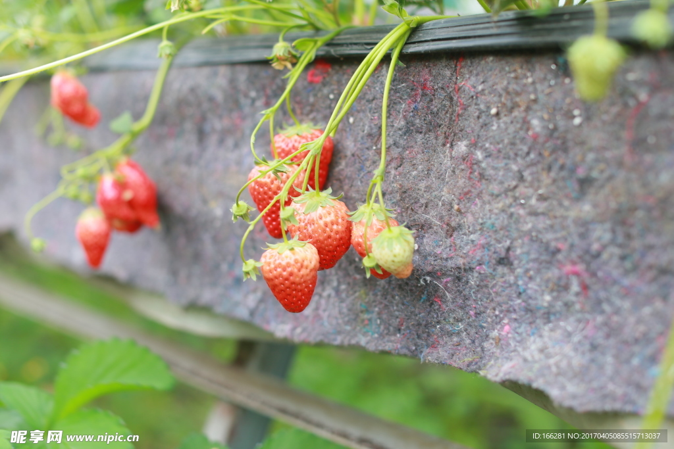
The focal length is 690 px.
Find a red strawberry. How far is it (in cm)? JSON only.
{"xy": [323, 225], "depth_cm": 33.4}
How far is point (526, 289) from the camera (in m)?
0.337
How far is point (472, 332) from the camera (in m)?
0.357
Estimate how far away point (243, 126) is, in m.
0.472
